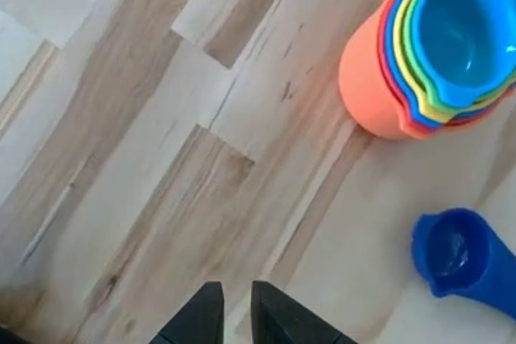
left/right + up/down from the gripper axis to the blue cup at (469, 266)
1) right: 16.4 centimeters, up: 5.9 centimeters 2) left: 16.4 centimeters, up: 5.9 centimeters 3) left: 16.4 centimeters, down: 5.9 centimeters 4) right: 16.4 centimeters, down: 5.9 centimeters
4)

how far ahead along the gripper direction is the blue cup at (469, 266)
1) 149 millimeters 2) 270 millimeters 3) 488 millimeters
1)

